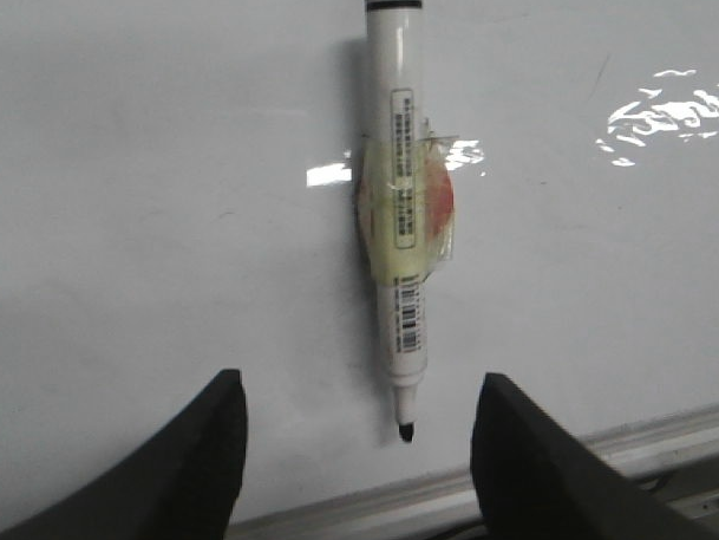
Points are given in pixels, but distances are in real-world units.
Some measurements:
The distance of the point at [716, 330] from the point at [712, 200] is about 5.0 centimeters.
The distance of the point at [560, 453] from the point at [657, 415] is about 16.6 centimeters.
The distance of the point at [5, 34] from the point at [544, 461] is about 17.5 centimeters.
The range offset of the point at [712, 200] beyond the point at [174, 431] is 12.1 centimeters.
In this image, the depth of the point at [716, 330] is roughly 22.2 centimeters.
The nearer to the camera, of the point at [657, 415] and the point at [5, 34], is the point at [5, 34].
